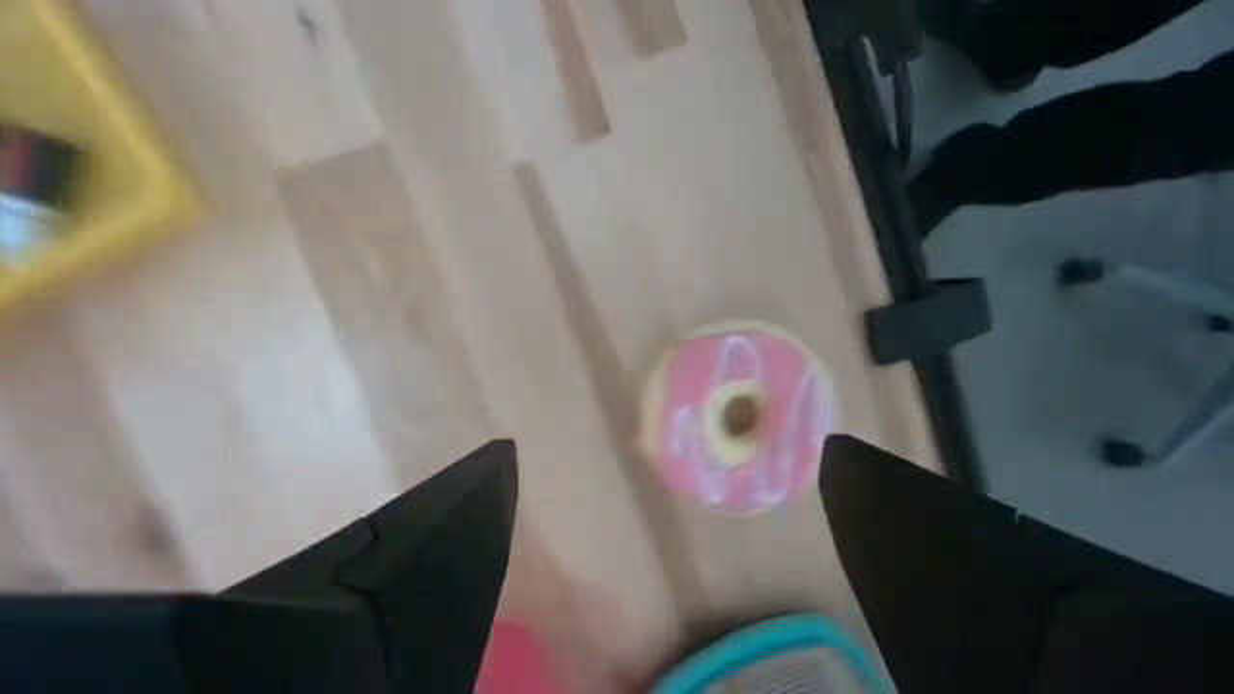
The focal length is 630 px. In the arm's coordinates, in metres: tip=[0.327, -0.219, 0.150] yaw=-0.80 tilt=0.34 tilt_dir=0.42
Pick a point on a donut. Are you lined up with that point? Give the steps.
Donut: at (735, 419)
Where the gripper would land: (600, 387)
Offset right in the picture ≈ 0.053 m
Offset up in the picture ≈ -0.011 m
Picture right, in the arm's axes = (cos(yaw), sin(yaw)) = (cos(-0.80), sin(-0.80)) = (0.697, -0.717)
Picture up, in the arm's axes = (-sin(yaw), cos(yaw)) = (0.717, 0.697)
Move = offset right × picture right + offset up × picture up = 0.053 × (0.697, -0.717) + (-0.011) × (0.717, 0.697) = (0.029, -0.046) m
Goal = tip + move = (0.327, -0.219) + (0.029, -0.046) = (0.356, -0.265) m
Distance to move = √(0.029² + (-0.046)²) = 0.054 m
Lined up (within 0.02 m)? 0.054 ≥ 0.02, so no
